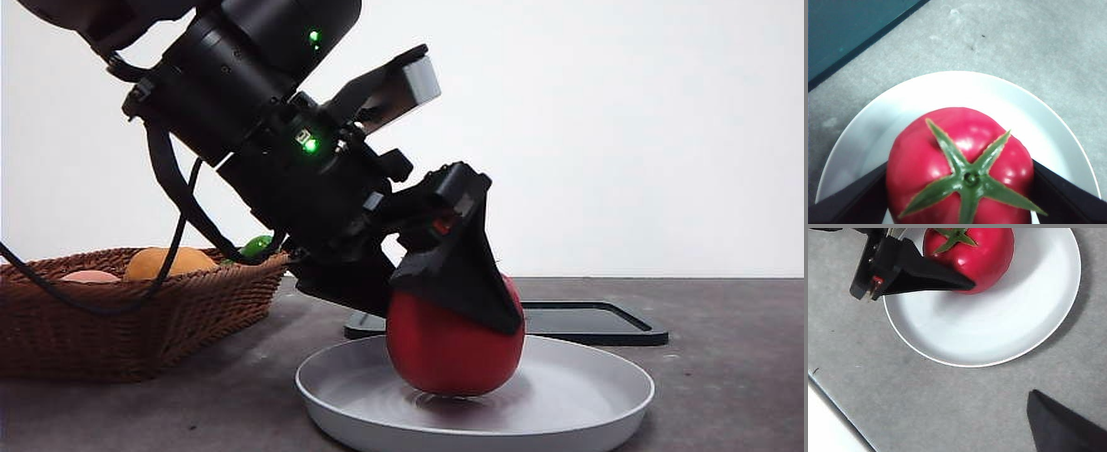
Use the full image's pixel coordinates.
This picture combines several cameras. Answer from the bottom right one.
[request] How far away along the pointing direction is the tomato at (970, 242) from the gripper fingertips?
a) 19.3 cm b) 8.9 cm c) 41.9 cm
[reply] a)
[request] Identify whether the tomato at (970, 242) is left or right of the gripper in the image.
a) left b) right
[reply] b)
